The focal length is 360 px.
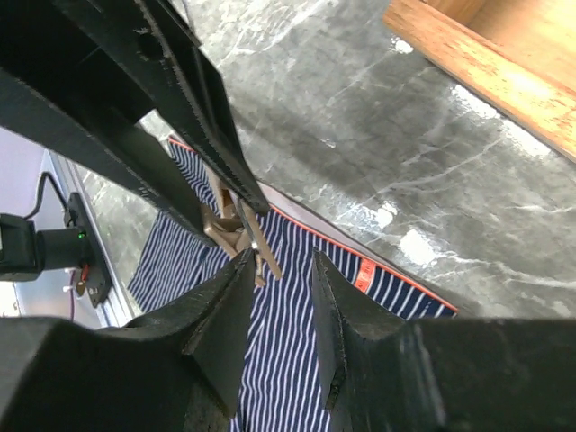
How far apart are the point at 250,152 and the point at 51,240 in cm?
39.0

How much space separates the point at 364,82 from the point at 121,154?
0.540 ft

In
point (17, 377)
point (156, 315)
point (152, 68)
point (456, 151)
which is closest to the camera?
point (17, 377)

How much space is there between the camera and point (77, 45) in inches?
5.03

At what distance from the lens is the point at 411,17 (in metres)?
0.159

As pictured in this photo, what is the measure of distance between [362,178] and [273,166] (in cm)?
8.6

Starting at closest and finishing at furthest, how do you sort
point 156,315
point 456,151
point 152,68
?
point 156,315
point 152,68
point 456,151

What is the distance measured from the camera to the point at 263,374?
29.9 cm

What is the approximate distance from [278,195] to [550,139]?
7.59 inches

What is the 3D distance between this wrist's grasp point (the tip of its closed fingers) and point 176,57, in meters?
0.097

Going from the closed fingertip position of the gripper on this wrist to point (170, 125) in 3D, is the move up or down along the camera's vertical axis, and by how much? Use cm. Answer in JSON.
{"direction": "up", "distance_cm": 5.2}

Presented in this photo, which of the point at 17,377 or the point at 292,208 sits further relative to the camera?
the point at 292,208

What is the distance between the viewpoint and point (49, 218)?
2.345ft

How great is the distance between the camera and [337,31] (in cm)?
24.9

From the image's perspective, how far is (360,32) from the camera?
0.236 metres

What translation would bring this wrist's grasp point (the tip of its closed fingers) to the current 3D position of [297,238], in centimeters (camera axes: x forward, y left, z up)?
(12.0, -0.7, 0.0)

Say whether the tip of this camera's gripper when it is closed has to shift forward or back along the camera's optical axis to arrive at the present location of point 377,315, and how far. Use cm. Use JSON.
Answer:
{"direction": "back", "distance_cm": 6.9}

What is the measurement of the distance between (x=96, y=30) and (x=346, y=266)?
0.189 metres

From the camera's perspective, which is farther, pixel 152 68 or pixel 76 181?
pixel 76 181

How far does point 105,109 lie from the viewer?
0.488ft

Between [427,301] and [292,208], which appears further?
[292,208]

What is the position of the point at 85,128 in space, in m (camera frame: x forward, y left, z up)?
(0.123, 0.074, 0.030)

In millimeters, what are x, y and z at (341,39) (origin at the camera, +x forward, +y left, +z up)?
(246, -33, 122)

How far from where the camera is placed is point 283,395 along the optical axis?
0.936 feet

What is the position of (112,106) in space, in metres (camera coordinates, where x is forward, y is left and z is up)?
(0.159, 0.082, 0.049)

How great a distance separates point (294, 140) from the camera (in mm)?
276

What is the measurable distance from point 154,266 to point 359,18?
34.4 centimetres
